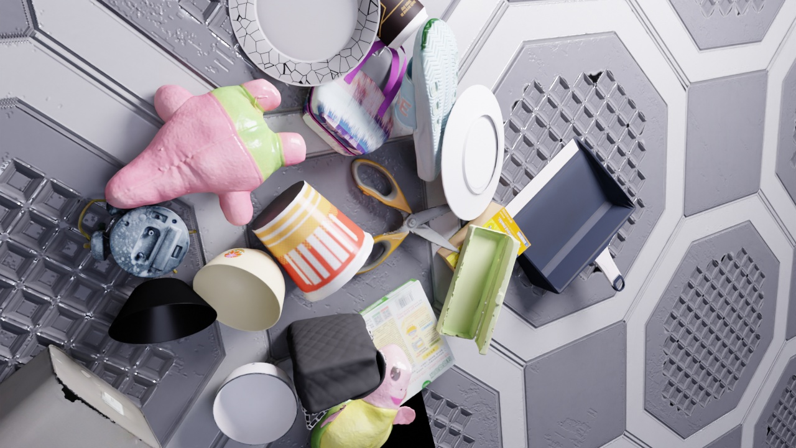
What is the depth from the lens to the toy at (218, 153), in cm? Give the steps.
Opposite edges: (131, 160), (304, 159)
Physical size parallel to the image plane ≈ 20.7 cm
Size in the image = √((304 - 131)² + (160 - 159)²) = 173 px
Focal length ≈ 570 px
Distance = focal length · physical size / size in the image = 570 · 20.7 / 173 = 68.2 cm
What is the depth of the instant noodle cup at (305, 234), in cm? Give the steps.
Opposite edges: (273, 200), (352, 278)
Physical size parallel to the image plane ≈ 15.0 cm
Size in the image = √((352 - 273)² + (278 - 200)²) = 111 px
Distance = focal length · physical size / size in the image = 570 · 15.0 / 111 = 77.0 cm
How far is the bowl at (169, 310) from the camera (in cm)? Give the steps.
Opposite edges: (108, 332), (215, 311)
Physical size parallel to the image plane ≈ 13.6 cm
Size in the image = √((215 - 108)² + (332 - 311)²) = 109 px
Distance = focal length · physical size / size in the image = 570 · 13.6 / 109 = 71.1 cm
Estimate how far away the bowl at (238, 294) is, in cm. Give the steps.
Opposite edges: (192, 288), (285, 288)
Physical size parallel to the image plane ≈ 12.2 cm
Size in the image = 285 - 192 = 93 px
Distance = focal length · physical size / size in the image = 570 · 12.2 / 93 = 74.8 cm
